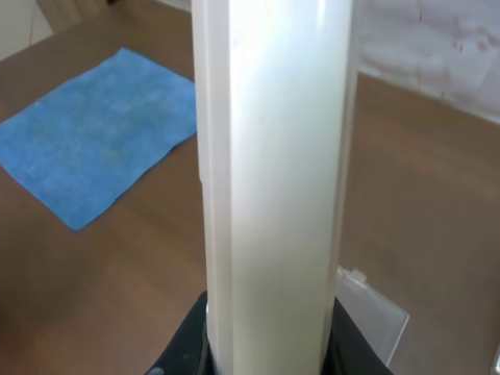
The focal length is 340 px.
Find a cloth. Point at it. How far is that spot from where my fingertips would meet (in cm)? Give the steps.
Where the fingertips would meet: pixel (265, 294), depth ≈ 9.9 cm
Cloth: pixel (80, 145), depth ≈ 53.0 cm
Forward = object depth − fingertip depth = 53.0 − 9.9 = 43.1 cm
Right of the fingertips ≈ -28.8 cm
Down from the fingertips ≈ -10.0 cm
Total distance = √(forward² + right² + down²) = √(43.1² + (-28.8)² + (-10.0)²) = 52.8 cm
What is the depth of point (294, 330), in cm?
6.4
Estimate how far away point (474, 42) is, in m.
0.450
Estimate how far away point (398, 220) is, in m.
0.412
